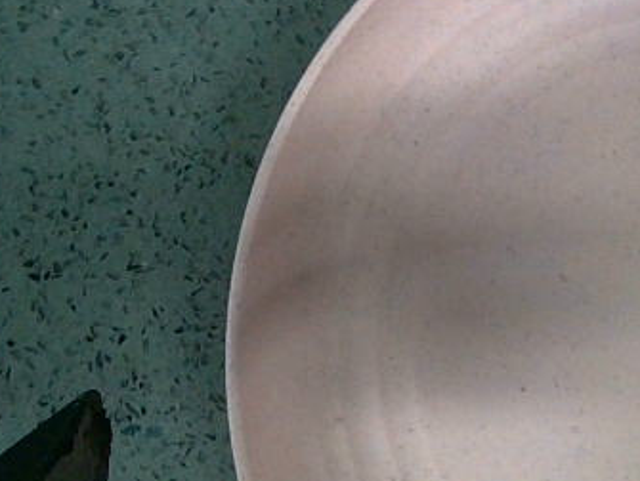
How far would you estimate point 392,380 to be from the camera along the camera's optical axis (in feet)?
0.556

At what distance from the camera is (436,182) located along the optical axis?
0.177m

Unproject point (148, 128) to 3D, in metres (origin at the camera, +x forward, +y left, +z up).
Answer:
(0.182, 0.040, 0.026)

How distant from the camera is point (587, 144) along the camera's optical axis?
0.178m

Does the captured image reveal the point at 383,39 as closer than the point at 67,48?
Yes

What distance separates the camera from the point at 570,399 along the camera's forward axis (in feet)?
0.550

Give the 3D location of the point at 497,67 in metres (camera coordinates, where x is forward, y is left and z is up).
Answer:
(0.180, -0.042, 0.041)

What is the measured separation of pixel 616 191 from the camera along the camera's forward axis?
6.92 inches

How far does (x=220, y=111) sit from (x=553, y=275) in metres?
0.087

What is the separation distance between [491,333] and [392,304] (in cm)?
2.3

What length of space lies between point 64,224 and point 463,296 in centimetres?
9.3

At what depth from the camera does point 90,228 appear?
0.178 metres

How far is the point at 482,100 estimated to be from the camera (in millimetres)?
180

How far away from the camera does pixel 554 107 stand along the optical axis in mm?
180

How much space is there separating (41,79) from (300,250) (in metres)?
0.077

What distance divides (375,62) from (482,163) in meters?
0.036

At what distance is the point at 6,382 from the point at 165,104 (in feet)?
0.241

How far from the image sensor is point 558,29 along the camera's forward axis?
0.593 ft

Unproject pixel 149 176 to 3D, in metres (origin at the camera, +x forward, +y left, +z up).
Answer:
(0.180, 0.039, 0.015)
